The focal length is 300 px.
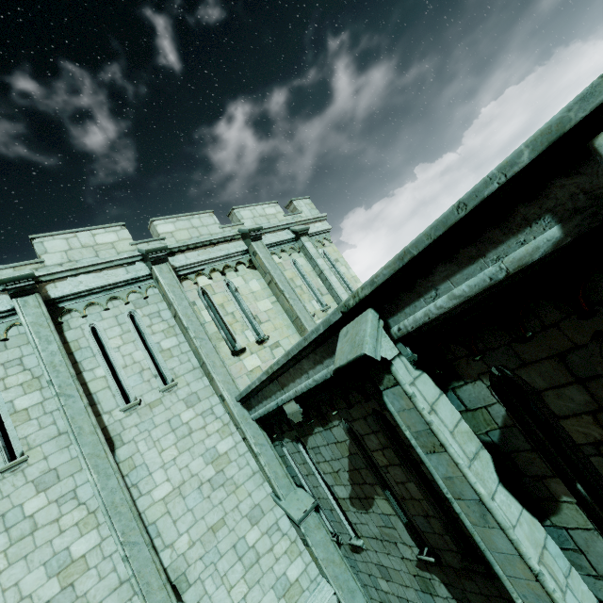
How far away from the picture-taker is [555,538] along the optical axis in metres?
3.47

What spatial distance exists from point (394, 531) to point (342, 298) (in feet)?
26.7

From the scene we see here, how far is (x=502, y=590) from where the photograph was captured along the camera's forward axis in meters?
4.26

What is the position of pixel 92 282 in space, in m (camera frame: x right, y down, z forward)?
(-5.82, -0.54, 8.41)

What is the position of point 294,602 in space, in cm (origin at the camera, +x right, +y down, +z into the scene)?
(-16, 679, 680)

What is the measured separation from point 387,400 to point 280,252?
938cm

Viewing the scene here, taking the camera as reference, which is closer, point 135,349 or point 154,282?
point 135,349

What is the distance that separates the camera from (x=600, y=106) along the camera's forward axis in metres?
1.98

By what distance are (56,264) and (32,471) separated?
5.06 meters

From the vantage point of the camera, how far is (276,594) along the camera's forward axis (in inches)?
266

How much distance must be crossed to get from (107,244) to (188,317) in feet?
11.2

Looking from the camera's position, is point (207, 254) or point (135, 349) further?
point (207, 254)

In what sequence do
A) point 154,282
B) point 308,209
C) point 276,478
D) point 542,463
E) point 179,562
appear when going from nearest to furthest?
point 542,463 → point 179,562 → point 276,478 → point 154,282 → point 308,209

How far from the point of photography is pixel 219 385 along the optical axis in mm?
8219

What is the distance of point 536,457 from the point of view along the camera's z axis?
3340 millimetres

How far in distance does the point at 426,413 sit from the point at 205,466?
6173 mm

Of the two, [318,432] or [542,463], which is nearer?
[542,463]

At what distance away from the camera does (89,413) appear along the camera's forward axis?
6.66 meters

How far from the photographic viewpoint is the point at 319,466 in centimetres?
687

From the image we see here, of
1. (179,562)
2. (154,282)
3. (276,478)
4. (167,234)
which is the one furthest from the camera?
(167,234)

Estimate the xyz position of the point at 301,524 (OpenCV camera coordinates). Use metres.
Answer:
(-0.01, 5.33, 7.21)

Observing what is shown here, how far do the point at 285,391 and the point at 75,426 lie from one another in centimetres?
458

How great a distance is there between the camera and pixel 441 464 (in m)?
3.74
